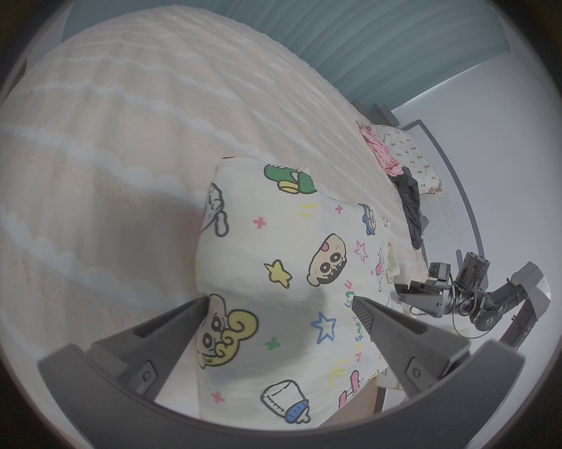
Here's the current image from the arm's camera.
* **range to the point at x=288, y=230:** 0.103 m
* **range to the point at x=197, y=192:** 0.108 m
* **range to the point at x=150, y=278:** 0.073 m
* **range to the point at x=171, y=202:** 0.095 m
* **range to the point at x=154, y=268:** 0.076 m
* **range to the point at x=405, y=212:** 0.681 m
